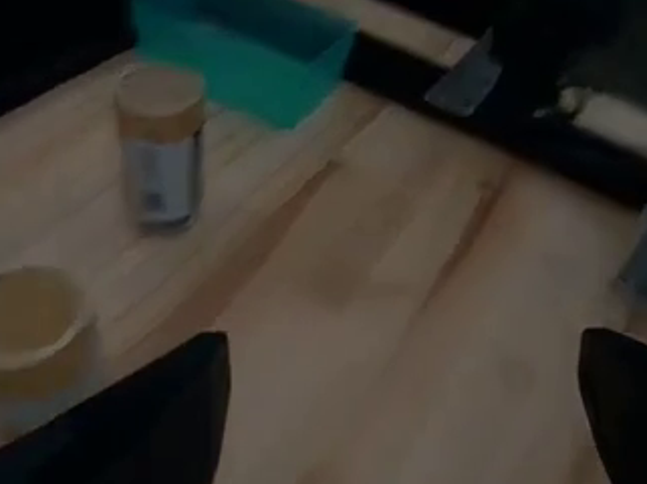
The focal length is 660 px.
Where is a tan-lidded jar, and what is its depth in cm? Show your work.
Location: (158, 89)
Endpoints: (160, 65), (160, 228)
Size in pixels = 228 - 65 = 163 px
Real size ≈ 11.6 cm
Depth = focal length * real size / size in pixels = 660 * 11.6 / 163 = 47.0 cm
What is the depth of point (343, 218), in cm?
53.6
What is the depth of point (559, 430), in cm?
42.7
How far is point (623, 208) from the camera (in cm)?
60.5
